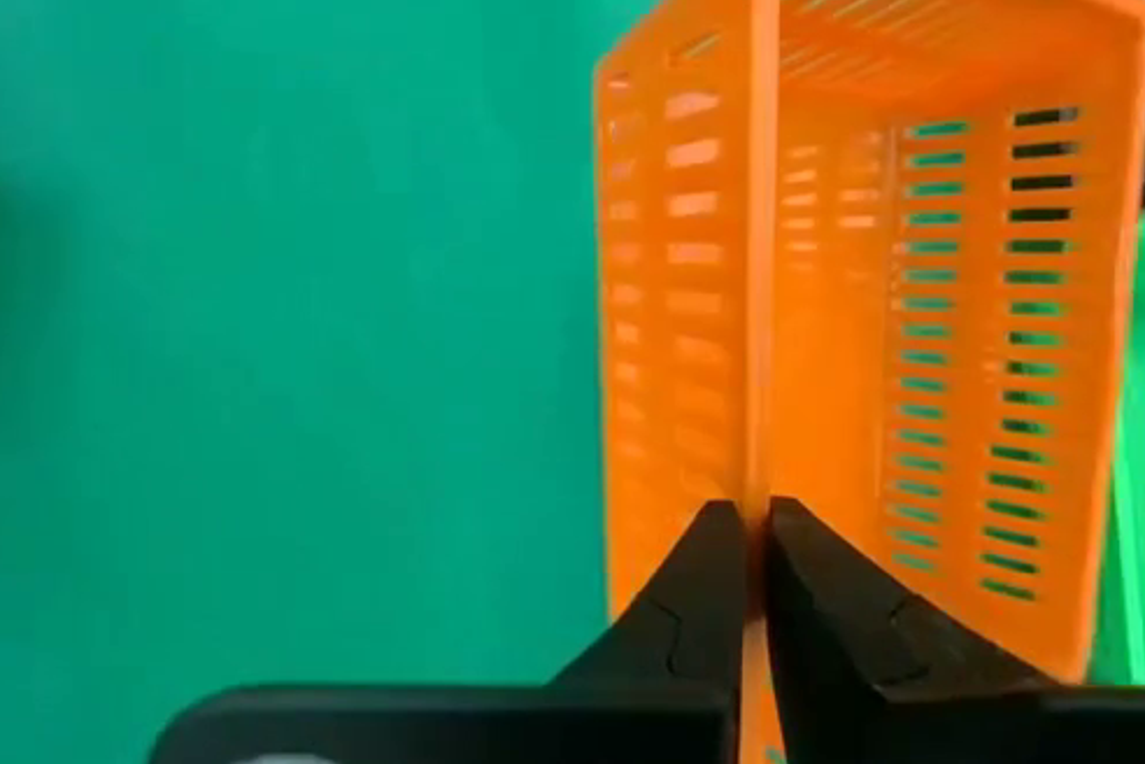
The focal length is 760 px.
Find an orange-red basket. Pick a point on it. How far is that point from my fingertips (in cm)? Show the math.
Where the fingertips would meet: at (745, 531), depth ≈ 10.9 cm
Orange-red basket: at (871, 131), depth ≈ 18.5 cm
Forward = object depth - fingertip depth = 18.5 - 10.9 = 7.6 cm
Right of the fingertips ≈ 3.8 cm
Down from the fingertips ≈ -8.5 cm
Straight-line distance = sqrt(forward^2 + right^2 + down^2) = sqrt(7.6^2 + 3.8^2 + (-8.5)^2) = 12.0 cm
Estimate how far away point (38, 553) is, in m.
0.266
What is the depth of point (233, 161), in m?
0.310
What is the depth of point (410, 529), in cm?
27.6
